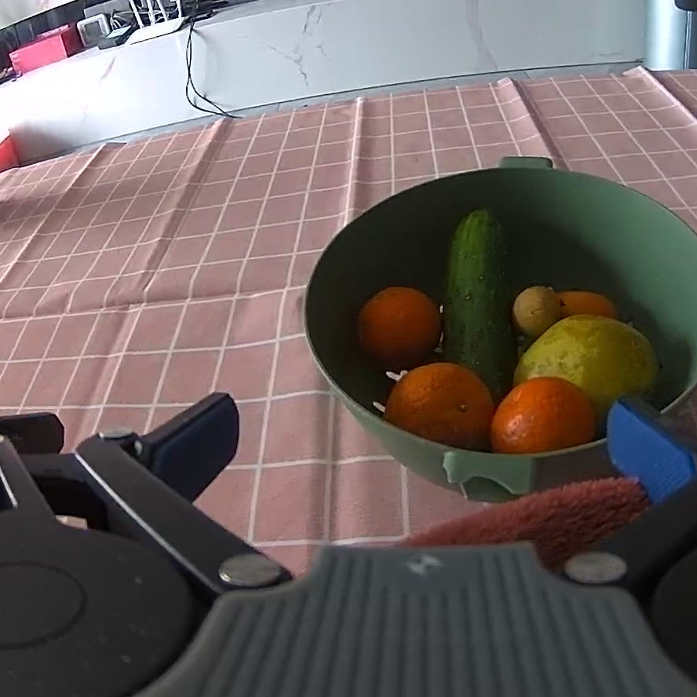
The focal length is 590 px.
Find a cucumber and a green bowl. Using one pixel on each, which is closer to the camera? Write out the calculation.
Cucumber: pixel (479, 339), depth ≈ 28.3 cm
Green bowl: pixel (580, 232), depth ≈ 33.9 cm
Comparison: 28.3 < 33.9
Answer: cucumber
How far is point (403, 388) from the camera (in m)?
0.238
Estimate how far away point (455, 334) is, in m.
0.289
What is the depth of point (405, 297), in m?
0.302
